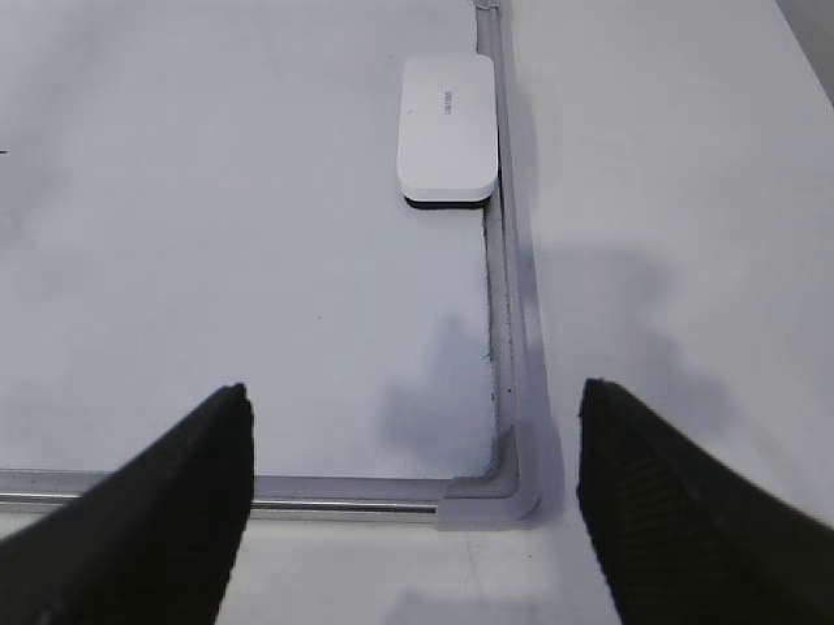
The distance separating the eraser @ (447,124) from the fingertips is 12.2 inches.
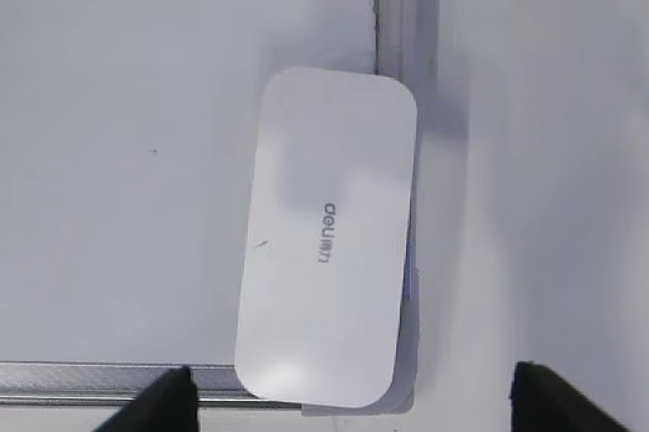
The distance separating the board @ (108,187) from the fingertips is 7.3 inches.
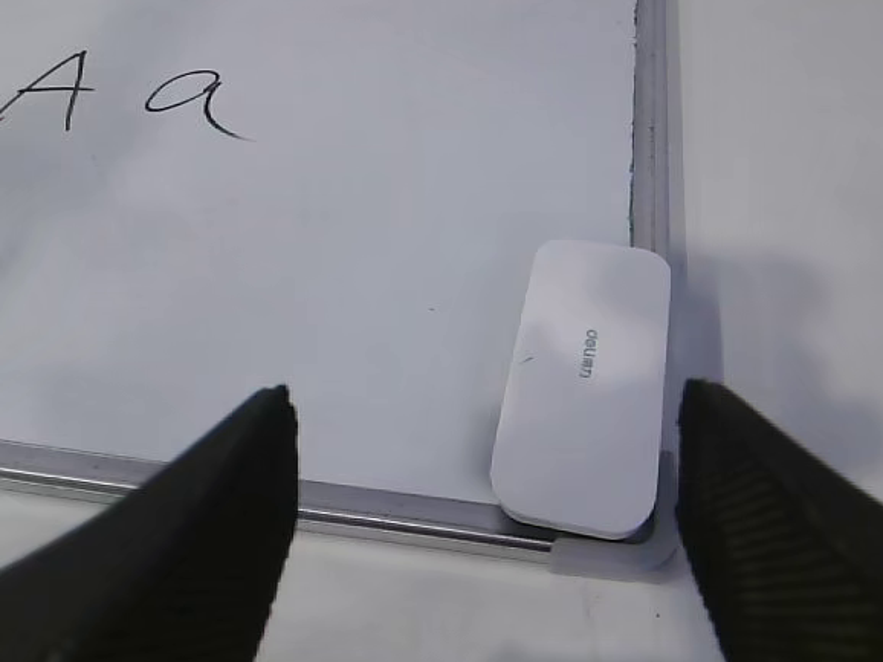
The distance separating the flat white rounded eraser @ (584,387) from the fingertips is 7.1 inches.
